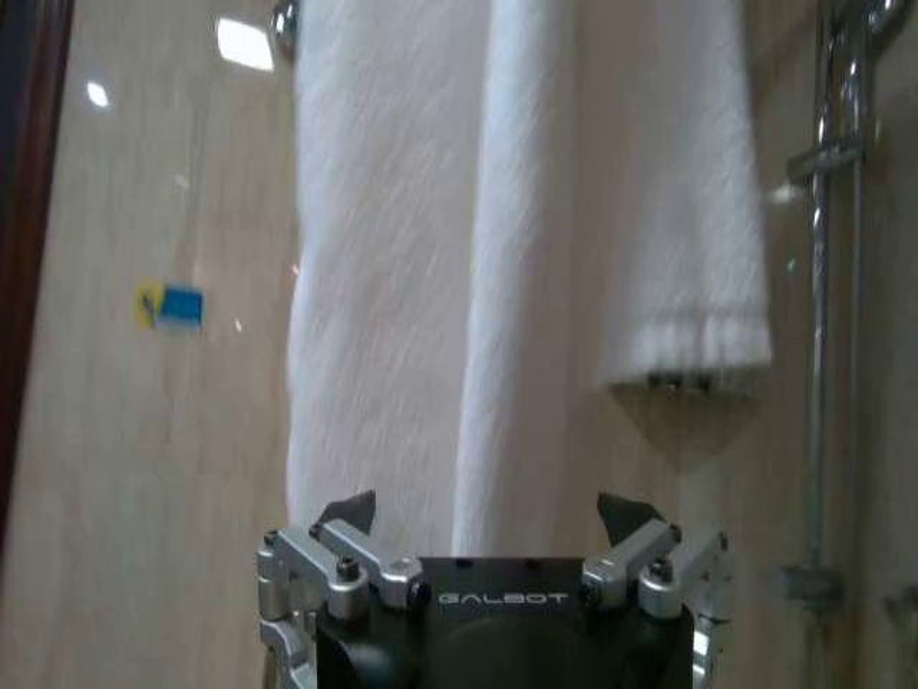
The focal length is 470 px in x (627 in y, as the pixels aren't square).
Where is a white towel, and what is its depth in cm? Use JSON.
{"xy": [531, 208], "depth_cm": 19.7}
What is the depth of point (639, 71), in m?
0.227
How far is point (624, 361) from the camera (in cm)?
22.6
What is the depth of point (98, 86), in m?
0.899
